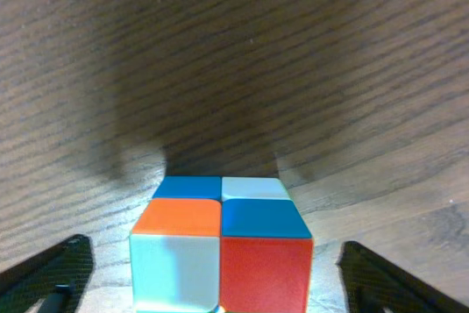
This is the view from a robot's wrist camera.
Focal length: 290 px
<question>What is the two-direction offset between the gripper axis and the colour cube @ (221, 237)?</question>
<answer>right by 2 mm, up by 22 mm</answer>
